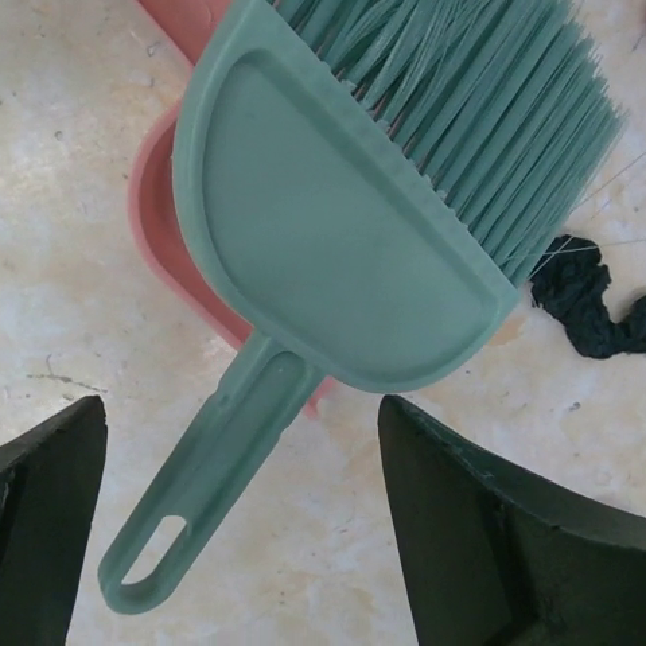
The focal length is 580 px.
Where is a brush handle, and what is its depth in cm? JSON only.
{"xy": [271, 380], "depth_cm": 13.2}
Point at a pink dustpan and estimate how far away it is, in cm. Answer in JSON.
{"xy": [151, 191], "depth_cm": 20.7}
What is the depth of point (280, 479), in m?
0.262
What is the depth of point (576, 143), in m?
0.156
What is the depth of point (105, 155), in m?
0.217
